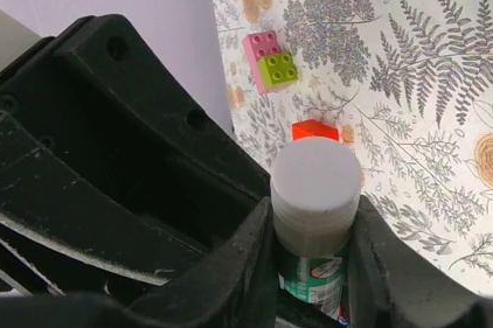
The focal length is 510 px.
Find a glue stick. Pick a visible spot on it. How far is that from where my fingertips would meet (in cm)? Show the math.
Where the fingertips would meet: pixel (313, 207), depth: about 14.9 cm
Glue stick: pixel (317, 167), depth: about 10.9 cm
Ahead = object depth - fingertip depth = 10.9 - 14.9 = -4.0 cm
Right of the fingertips: about 0.1 cm
Down from the fingertips: about -1.3 cm
Distance = sqrt(ahead^2 + right^2 + down^2) = sqrt((-4.0)^2 + 0.1^2 + (-1.3)^2) = 4.2 cm
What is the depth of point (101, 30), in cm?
14.8
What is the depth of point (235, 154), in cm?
16.5
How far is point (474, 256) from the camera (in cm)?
37.9
